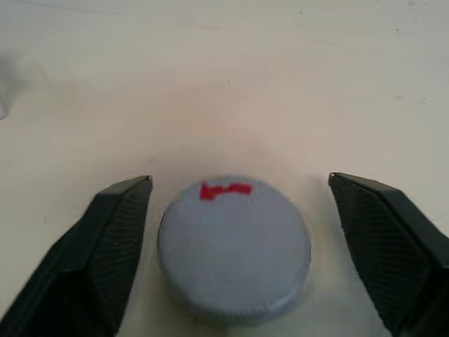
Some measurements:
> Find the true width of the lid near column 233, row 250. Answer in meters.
0.042
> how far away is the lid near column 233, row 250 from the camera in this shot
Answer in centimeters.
7.4
